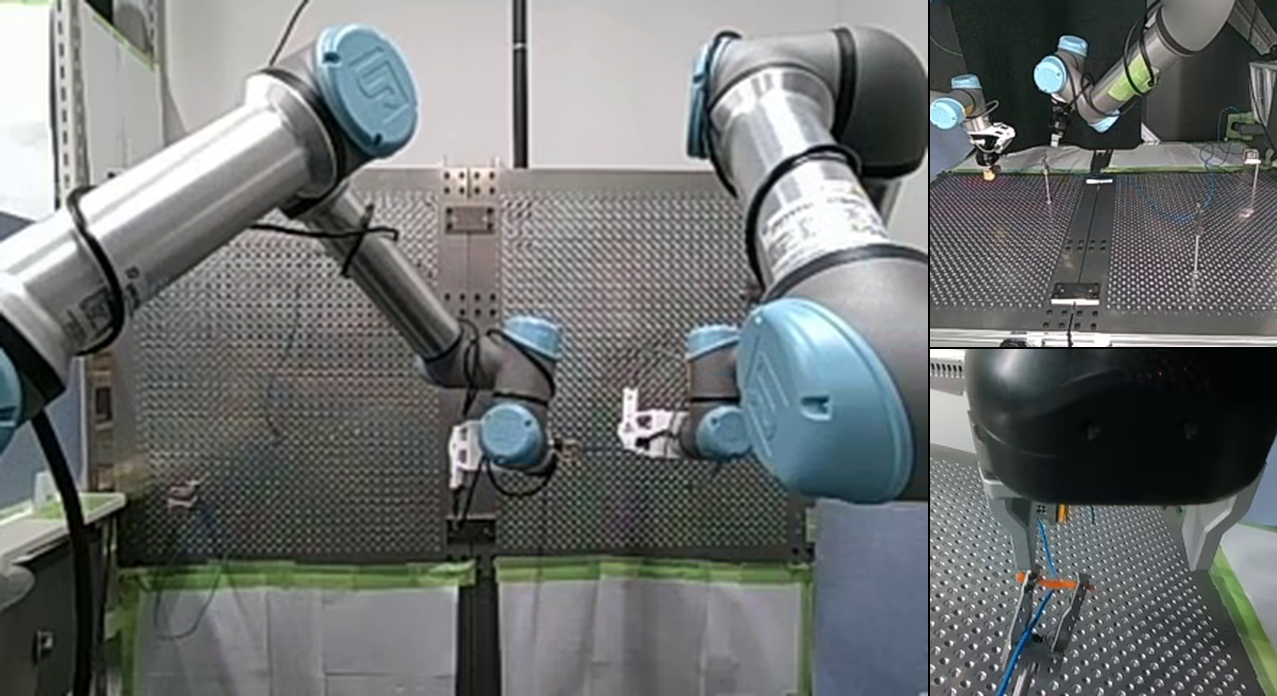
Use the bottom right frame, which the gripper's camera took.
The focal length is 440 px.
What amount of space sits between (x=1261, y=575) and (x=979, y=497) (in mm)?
429

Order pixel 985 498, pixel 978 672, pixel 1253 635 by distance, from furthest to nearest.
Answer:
pixel 985 498 > pixel 1253 635 > pixel 978 672

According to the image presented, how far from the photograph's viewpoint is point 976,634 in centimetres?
38.3

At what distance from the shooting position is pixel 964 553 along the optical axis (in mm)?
484

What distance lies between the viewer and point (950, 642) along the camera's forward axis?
0.369 meters

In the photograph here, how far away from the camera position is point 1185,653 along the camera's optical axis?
17.68 inches

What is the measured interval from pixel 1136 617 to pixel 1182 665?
2.75 inches

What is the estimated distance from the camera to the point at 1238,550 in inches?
28.38

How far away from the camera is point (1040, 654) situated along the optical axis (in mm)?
222

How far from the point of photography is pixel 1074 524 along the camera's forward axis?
62.5cm

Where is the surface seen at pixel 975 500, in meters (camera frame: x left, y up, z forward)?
(0.177, 0.031, 0.601)

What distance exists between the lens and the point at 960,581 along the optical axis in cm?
44.0

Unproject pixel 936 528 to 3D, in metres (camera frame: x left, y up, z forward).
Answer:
(0.197, -0.008, 0.510)

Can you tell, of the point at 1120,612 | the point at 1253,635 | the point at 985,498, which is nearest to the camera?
the point at 1120,612

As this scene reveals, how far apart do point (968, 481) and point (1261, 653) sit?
0.455 m

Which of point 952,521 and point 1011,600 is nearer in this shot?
point 1011,600

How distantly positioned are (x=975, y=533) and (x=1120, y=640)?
0.721 feet

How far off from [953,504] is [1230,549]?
0.433 meters

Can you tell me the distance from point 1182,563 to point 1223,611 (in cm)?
10.0

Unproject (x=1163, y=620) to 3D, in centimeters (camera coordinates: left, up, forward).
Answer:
(-6.6, -10.8, 48.9)

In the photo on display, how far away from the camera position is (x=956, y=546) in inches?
19.34

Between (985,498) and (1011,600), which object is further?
(985,498)

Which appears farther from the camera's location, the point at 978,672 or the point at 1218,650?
the point at 1218,650
